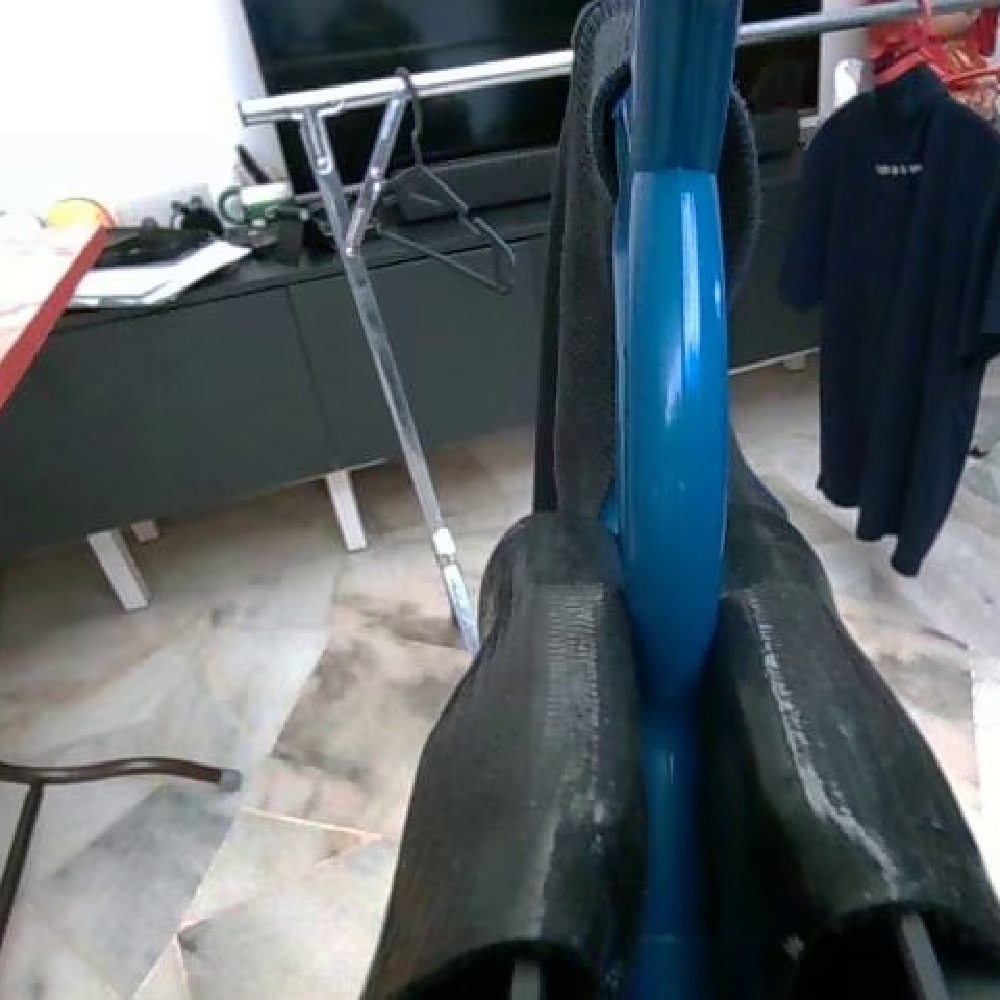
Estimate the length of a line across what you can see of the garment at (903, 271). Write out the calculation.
Real size ≈ 66.3 cm
Opposite edges: (898, 80), (913, 574)
Apparent size = √((913 - 898)² + (574 - 80)²) = 494 px
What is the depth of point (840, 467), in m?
1.26
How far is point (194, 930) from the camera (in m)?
0.92
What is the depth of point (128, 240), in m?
1.22
